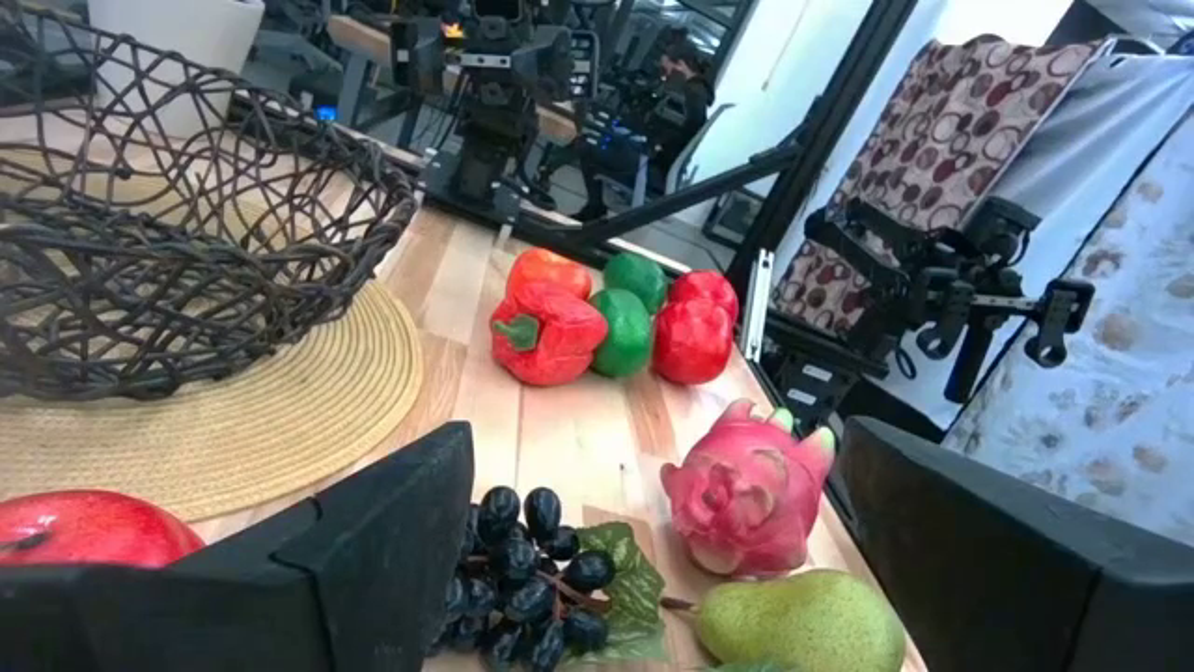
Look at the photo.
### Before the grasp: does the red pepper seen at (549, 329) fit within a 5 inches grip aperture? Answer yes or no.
yes

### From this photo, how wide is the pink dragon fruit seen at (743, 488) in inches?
3.8 inches

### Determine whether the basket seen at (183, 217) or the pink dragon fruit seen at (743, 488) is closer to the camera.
the pink dragon fruit

